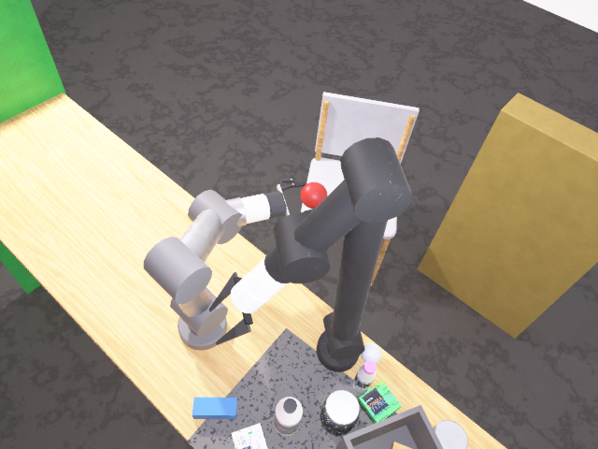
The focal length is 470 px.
- the bottle at (288, 416) observed depth: 106.0 centimetres
- depth at pixel (258, 432): 112.1 centimetres
- farther one between pixel (13, 360) and the ball at (372, 353): pixel (13, 360)
- farthest of pixel (361, 371) and pixel (381, 151): pixel (361, 371)
- the block at (214, 408) z-depth: 114.3 centimetres
